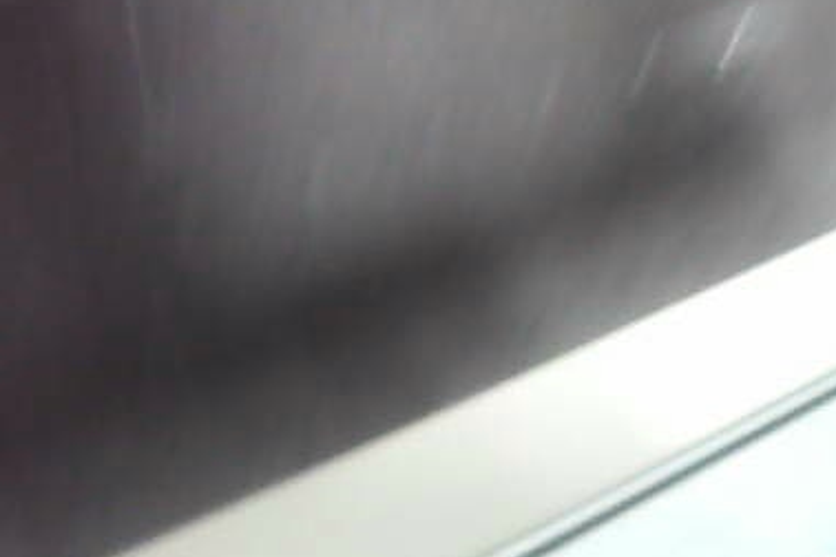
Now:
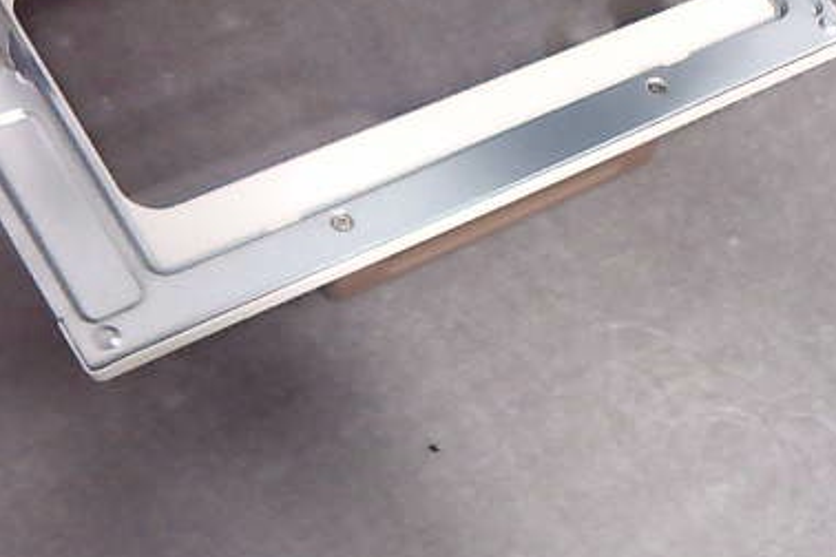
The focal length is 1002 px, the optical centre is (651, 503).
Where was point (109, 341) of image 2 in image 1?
out of view
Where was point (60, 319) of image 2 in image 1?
out of view
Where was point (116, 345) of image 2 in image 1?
out of view
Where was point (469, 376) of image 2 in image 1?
out of view
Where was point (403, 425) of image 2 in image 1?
out of view
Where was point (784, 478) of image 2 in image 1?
out of view
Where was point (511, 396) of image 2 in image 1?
out of view
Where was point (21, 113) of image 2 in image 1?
out of view
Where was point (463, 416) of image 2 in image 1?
out of view
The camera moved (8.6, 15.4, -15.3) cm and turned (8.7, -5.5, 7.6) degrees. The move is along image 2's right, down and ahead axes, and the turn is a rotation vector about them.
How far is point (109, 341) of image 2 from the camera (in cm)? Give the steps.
Same point in image 1: out of view, so can't triangulate
Depth ~ 28.4 cm
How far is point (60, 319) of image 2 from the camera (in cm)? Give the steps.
Same point in image 1: out of view, so can't triangulate
Depth ~ 28.4 cm
